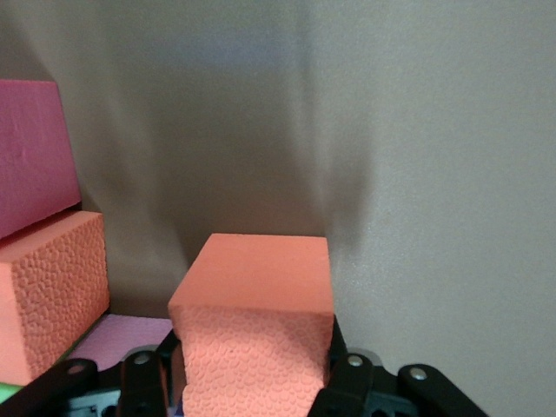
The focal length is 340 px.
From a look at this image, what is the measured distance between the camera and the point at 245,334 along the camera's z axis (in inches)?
4.87

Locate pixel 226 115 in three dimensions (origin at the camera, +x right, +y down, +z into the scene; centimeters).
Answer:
(-2.5, -4.5, 15.6)

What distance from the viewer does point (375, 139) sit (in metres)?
0.155

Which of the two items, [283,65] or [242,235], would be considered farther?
[242,235]

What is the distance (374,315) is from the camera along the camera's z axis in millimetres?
185

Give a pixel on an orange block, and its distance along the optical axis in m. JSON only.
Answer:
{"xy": [256, 334], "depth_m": 0.123}

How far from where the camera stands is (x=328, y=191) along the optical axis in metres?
0.164

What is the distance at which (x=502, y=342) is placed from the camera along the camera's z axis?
0.185m

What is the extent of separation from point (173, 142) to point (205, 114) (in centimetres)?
2.1

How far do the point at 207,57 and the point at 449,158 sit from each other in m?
0.119

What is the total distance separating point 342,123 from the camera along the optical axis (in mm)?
154

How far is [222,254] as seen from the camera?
0.154 metres

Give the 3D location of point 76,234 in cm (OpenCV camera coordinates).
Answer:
(-9.7, 1.1, 15.8)

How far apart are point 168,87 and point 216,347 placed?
115 mm

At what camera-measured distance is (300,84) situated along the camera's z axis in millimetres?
150

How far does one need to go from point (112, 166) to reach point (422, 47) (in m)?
0.154

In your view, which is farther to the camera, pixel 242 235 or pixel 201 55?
pixel 242 235
